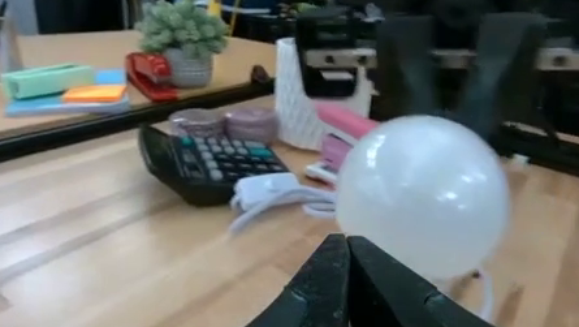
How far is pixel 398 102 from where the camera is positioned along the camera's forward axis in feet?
0.730

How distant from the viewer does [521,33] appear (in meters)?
0.192

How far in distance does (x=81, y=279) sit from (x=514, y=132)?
547 mm

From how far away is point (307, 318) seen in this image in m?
0.061

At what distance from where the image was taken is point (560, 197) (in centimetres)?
43.9

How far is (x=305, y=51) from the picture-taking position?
256 mm

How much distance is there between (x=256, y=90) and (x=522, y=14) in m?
0.565

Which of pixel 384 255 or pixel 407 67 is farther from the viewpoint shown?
pixel 407 67

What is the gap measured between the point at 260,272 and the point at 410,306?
244 millimetres

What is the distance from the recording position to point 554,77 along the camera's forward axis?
0.728 ft

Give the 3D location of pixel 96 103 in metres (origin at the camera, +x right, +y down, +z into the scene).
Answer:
(-0.269, -0.083, 0.594)

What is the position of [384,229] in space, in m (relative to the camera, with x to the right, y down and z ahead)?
(0.028, 0.020, 0.123)

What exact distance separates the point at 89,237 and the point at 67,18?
178.1 cm

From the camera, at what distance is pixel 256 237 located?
338 millimetres

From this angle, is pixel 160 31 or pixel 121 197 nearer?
pixel 121 197

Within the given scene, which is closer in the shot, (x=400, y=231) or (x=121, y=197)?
(x=400, y=231)

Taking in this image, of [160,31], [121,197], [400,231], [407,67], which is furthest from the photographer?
[160,31]

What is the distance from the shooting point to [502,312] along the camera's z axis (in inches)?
10.83

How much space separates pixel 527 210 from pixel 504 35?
0.907ft

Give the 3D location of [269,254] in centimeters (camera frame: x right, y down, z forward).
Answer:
(-1.5, 7.0, 31.9)

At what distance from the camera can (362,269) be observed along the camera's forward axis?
8.2 cm

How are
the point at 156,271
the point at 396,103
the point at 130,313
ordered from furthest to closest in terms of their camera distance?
the point at 156,271
the point at 130,313
the point at 396,103

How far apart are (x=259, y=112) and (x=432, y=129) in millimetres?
390
